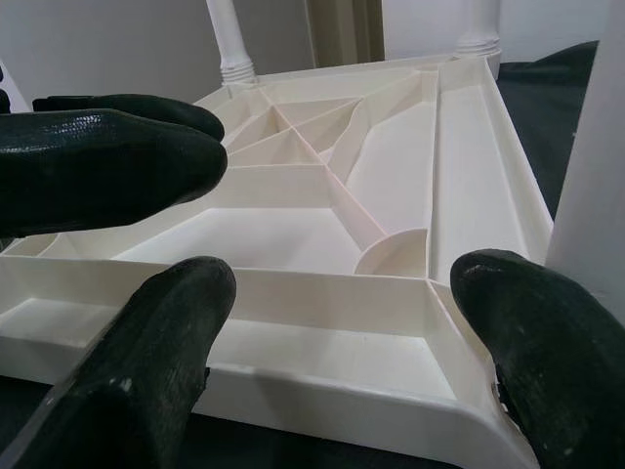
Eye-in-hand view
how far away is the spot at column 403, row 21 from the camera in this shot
483 mm from the camera.
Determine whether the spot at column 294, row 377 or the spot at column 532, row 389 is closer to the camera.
The spot at column 532, row 389, it seems.
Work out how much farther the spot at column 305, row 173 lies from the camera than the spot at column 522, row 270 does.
Around 145 mm deeper.
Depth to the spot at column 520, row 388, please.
Roughly 72 mm from the viewpoint.
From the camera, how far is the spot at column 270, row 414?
Maybe 120 mm.
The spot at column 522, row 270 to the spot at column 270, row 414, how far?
It comes to 84 mm.
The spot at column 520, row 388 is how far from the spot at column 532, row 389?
That's roughly 3 mm.
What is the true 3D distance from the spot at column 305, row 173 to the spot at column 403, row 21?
The distance is about 363 mm.
